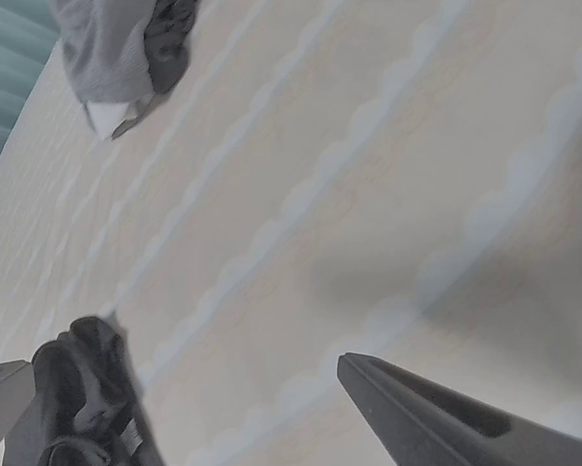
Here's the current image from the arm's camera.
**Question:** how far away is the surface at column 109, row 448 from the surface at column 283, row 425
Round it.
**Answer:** The actual distance between the surface at column 283, row 425 and the surface at column 109, row 448 is close to 14 cm.

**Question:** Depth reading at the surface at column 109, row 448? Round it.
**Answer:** From where the picture was taken, the surface at column 109, row 448 is about 20 cm away.

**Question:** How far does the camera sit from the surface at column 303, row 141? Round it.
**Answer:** From the lens, the surface at column 303, row 141 is about 19 cm away.

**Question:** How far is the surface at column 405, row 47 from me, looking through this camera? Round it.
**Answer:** The surface at column 405, row 47 sits 17 cm from the camera.

